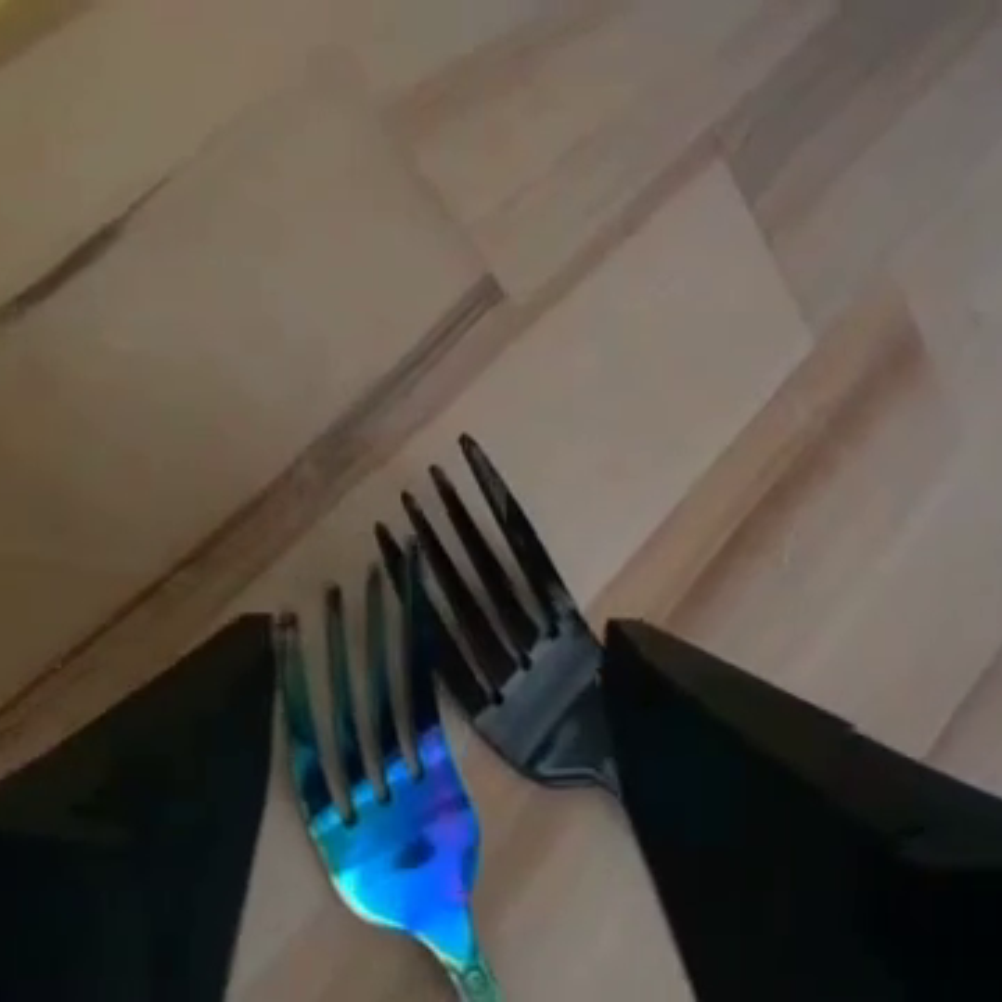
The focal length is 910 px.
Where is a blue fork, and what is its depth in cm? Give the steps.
Location: (393, 836)
Edges: (303, 807), (455, 774)
Apparent size = sqrt((455 - 303)**2 + (807 - 774)**2) = 156 px
True size ~ 2.4 cm
Depth = focal length * true size / apparent size = 910 * 2.4 / 156 = 14.0 cm
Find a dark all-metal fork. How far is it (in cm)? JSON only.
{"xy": [524, 680], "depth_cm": 14.6}
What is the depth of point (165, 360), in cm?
11.8
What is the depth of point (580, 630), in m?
0.150
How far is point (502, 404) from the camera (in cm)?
14.2
